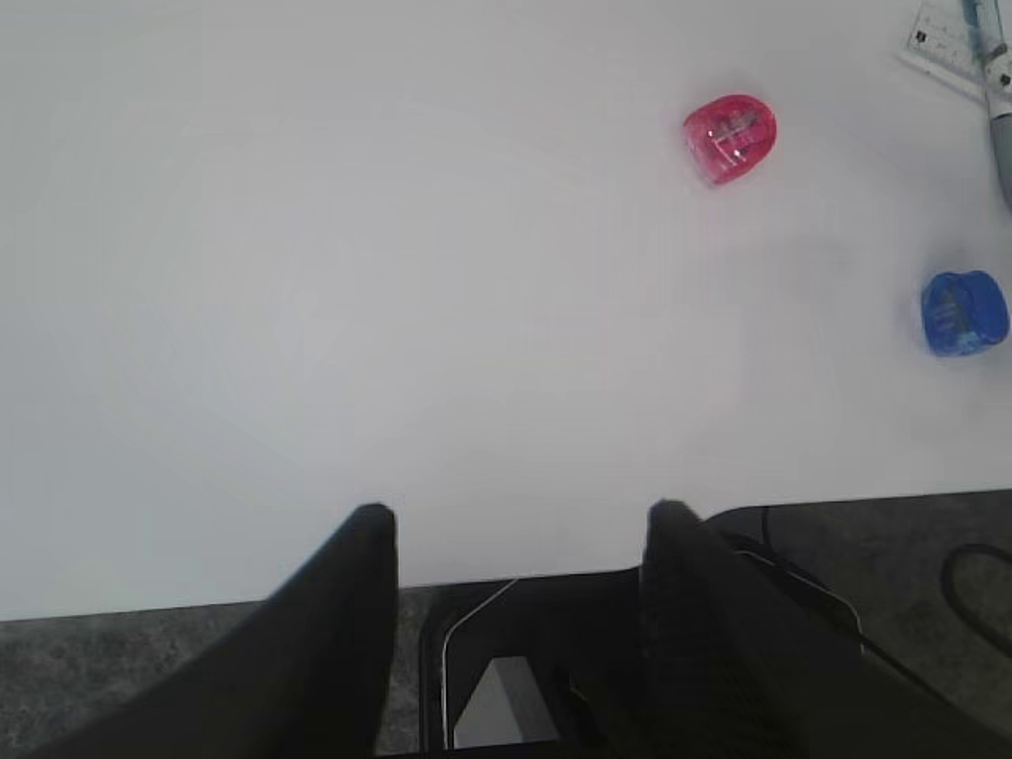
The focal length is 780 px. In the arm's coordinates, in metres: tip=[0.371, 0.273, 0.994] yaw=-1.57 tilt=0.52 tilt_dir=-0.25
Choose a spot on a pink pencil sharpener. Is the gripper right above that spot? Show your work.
Pink pencil sharpener: pixel (732, 133)
Spot straight below the gripper: (440, 493)
Offset right in the picture: about 0.133 m
Offset up in the picture: about 0.169 m
Picture right, in the arm's axes = (cos(yaw), sin(yaw)) = (cos(-1.57), sin(-1.57)) = (0.001, -1.000)
Picture up, in the arm's axes = (-sin(yaw), cos(yaw)) = (1.000, 0.001)
Move = offset right * picture right + offset up * picture up = 0.133 * (0.001, -1.000) + 0.169 * (1.000, 0.001) = (0.169, -0.133) m
Goal = tip + move = (0.371, 0.273) + (0.169, -0.133) = (0.540, 0.140) m
Distance to move = sqrt(0.169^2 + (-0.133)^2) = 0.215 m
Lined up (within 0.02 m)? 0.215 >= 0.02, so no
